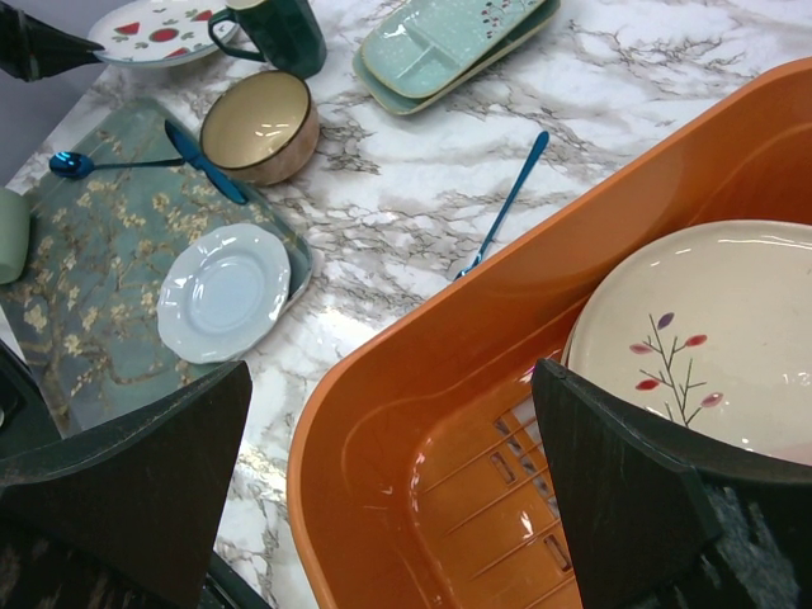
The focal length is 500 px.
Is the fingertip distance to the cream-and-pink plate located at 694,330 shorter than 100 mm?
Nope
